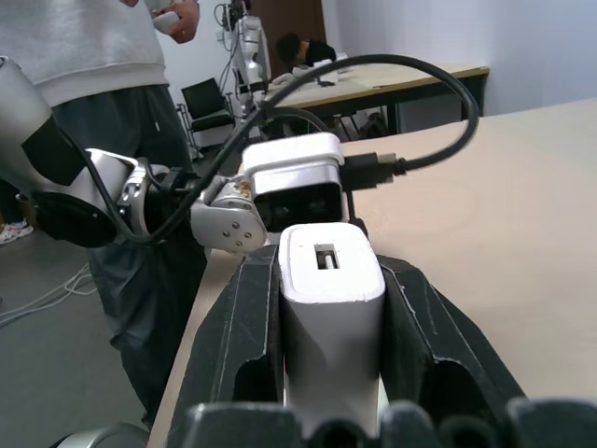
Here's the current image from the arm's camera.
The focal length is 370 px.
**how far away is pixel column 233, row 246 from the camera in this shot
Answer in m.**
Approx. 0.300 m.

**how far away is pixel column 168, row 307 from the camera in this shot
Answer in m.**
Approx. 0.865 m.

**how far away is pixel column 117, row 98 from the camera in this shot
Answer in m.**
Approx. 0.808 m.

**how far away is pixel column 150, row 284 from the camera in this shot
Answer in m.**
Approx. 0.833 m.

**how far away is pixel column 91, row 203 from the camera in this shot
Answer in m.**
Approx. 0.292 m.

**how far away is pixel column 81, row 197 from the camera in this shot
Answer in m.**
Approx. 0.291 m.

